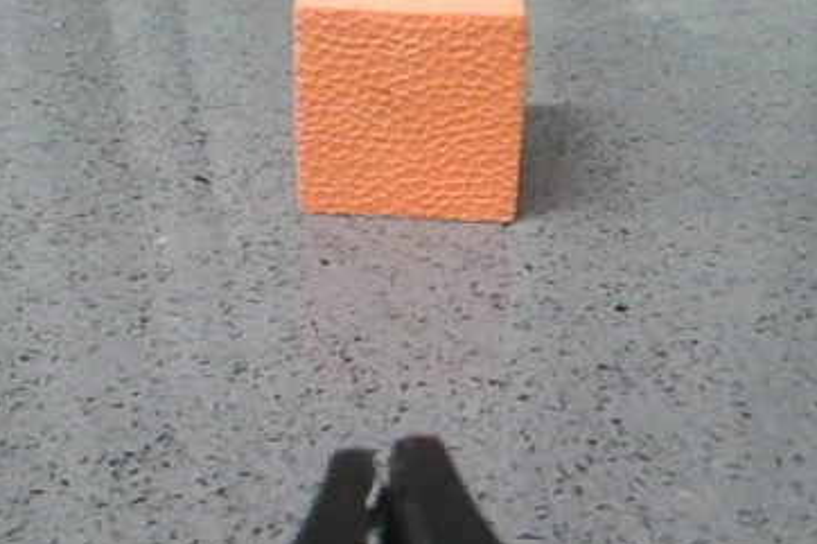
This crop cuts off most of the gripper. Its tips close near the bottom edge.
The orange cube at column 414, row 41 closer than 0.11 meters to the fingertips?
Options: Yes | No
No
